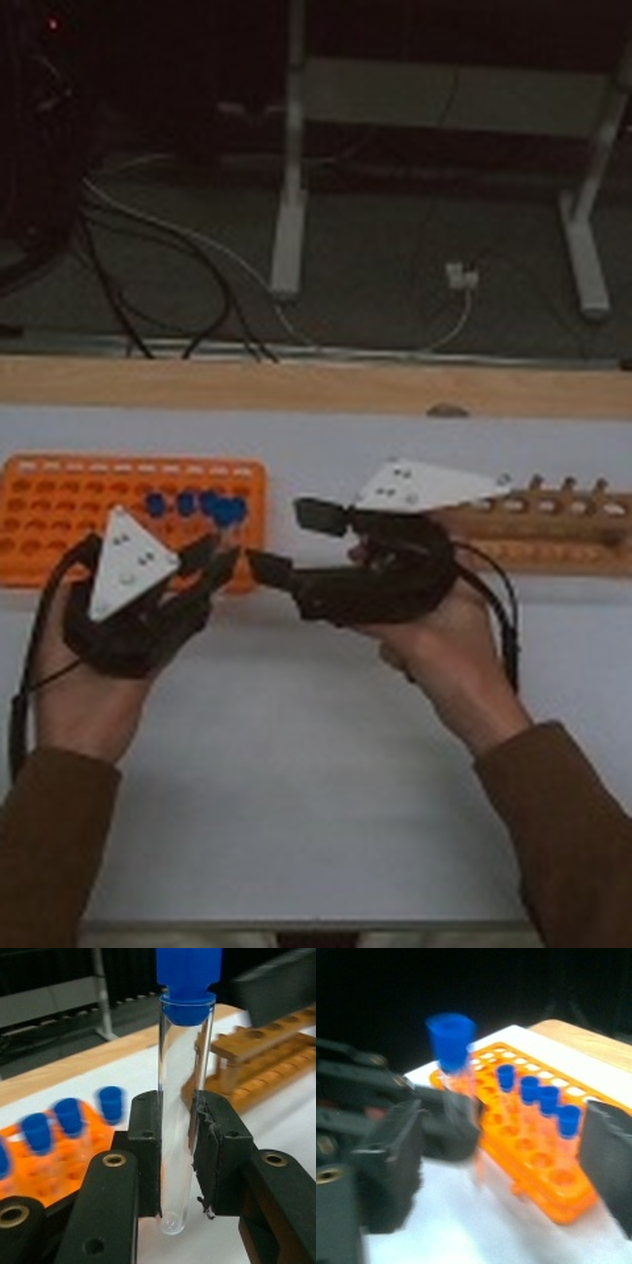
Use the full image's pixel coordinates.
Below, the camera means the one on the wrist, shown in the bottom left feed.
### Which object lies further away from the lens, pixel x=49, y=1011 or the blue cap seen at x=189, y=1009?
pixel x=49, y=1011

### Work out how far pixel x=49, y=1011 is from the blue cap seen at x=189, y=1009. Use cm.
180.0 centimetres

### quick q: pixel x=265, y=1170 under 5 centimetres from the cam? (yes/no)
no

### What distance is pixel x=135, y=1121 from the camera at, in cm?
8.4 centimetres

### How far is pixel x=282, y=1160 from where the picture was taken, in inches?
2.8 inches

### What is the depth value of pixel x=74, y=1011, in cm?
219.5 centimetres

